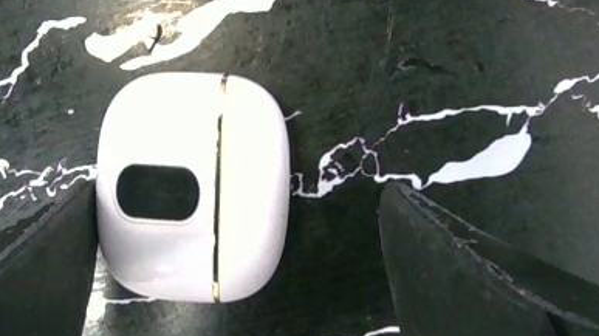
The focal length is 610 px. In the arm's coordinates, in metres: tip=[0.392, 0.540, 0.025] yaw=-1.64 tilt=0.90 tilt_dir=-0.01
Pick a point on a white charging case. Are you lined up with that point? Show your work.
White charging case: pixel (192, 144)
Going straight down, the gripper lands at: (234, 192)
Gap right in the image: about -0.008 m
Gap up in the image: about 0.011 m
Image right, in the arm's axes = (cos(yaw), sin(yaw)) = (cos(-1.64), sin(-1.64)) = (-0.069, -0.998)
Image up, in the arm's axes = (-sin(yaw), cos(yaw)) = (0.998, -0.069)
Move = gap right * image right + gap up * image up = -0.008 * (-0.069, -0.998) + 0.011 * (0.998, -0.069) = (0.012, 0.007) m
New position = tip + move = (0.392, 0.540) + (0.012, 0.007) = (0.404, 0.547) m
Distance to move = sqrt(0.012^2 + 0.007^2) = 0.014 m
Lined up (within 0.02 m)? 0.014 < 0.02, so yes
